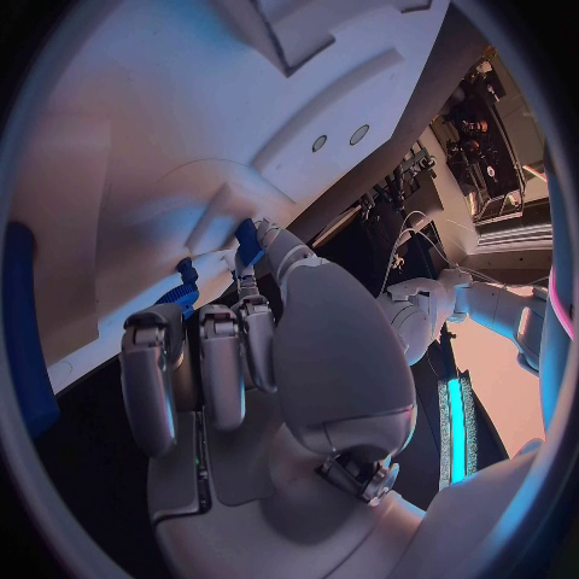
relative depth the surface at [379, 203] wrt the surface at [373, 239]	-0.93 metres
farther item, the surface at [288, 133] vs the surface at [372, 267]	The surface at [372, 267]
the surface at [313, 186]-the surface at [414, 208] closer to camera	The surface at [313, 186]
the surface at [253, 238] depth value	0.12 metres
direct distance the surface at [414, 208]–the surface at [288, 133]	1.46 metres
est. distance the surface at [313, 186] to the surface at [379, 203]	1.38 metres
